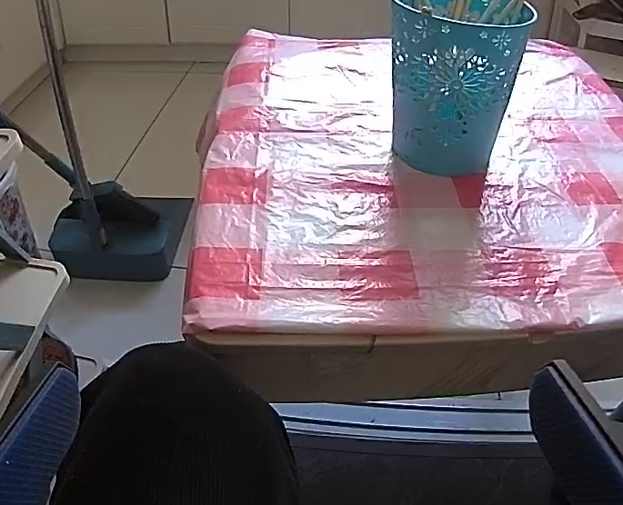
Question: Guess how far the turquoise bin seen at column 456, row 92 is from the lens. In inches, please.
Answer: 18.6 in

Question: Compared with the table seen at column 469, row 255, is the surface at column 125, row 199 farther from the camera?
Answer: yes

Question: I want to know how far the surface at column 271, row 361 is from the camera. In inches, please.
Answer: 16.1 in

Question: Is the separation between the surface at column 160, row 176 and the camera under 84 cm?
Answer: no

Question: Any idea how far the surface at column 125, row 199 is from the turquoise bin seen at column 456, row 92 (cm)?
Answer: 70.7 cm

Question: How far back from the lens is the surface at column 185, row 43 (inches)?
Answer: 65.0 in

